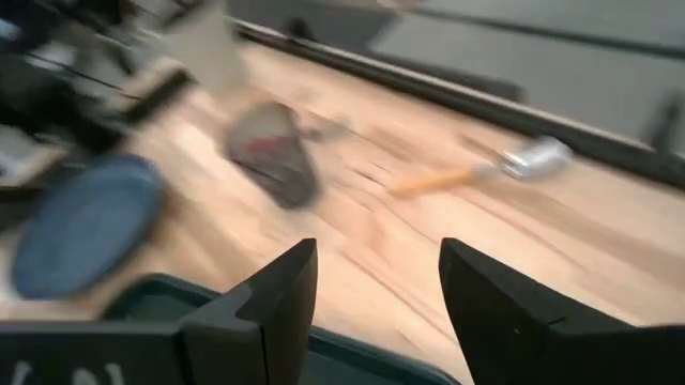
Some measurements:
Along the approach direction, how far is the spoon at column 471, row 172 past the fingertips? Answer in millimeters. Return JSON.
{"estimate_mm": 293}
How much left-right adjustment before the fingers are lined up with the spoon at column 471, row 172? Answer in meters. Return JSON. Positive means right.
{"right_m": 0.137}
